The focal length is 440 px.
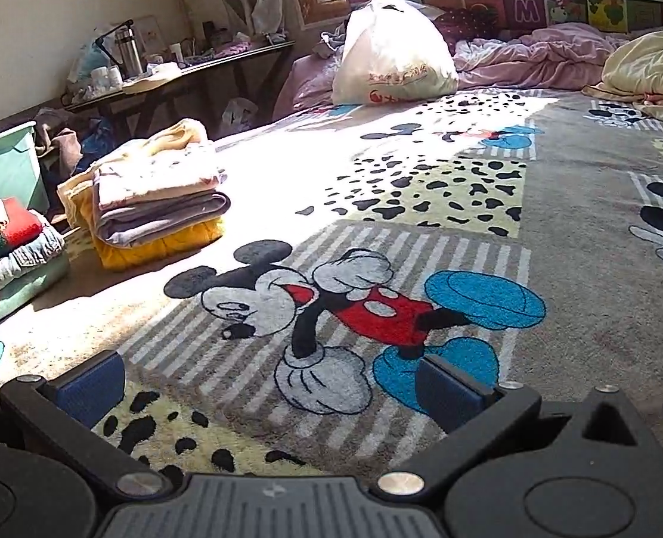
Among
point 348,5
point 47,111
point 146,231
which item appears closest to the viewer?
point 146,231

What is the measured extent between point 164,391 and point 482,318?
276mm

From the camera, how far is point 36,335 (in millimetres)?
436

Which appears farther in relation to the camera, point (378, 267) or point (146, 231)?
point (146, 231)

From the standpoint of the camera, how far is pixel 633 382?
0.888ft

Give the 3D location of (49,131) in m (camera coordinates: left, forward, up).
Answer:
(0.927, 1.207, 0.456)

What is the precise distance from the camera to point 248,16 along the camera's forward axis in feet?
6.067

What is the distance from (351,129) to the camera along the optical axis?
1018 mm

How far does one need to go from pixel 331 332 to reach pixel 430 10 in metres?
1.576

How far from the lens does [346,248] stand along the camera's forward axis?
0.509m

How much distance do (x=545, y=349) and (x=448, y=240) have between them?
0.194m

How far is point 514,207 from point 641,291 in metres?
0.215

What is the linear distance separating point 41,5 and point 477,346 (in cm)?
207.1

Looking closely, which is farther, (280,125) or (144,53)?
(144,53)

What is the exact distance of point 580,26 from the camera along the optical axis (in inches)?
49.56

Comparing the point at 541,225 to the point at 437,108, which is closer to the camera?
the point at 541,225

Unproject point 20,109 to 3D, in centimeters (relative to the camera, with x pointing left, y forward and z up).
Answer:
(124.6, 139.3, 64.9)

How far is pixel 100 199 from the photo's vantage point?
52.1 centimetres

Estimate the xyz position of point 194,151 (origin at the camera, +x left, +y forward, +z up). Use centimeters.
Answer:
(19.7, 60.7, 17.1)

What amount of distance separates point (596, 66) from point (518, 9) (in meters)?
0.532

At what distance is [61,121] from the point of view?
1262 mm

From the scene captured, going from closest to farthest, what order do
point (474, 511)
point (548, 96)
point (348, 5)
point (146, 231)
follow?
point (474, 511) → point (146, 231) → point (548, 96) → point (348, 5)

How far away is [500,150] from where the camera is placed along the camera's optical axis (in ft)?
2.377
